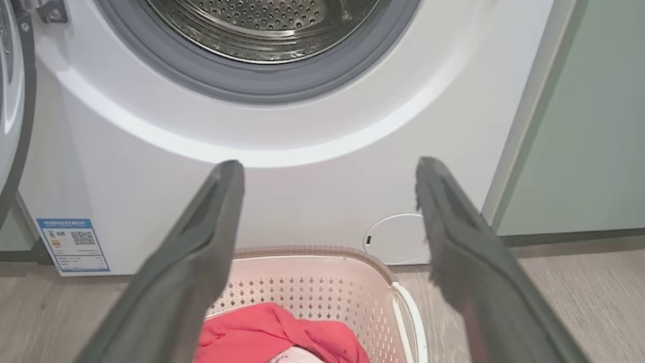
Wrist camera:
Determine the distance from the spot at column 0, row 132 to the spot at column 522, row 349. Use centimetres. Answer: 32.6 centimetres.
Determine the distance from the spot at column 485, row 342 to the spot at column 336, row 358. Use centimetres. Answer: 51.5 centimetres.
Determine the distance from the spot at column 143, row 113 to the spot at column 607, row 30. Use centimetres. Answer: 53.1 centimetres.
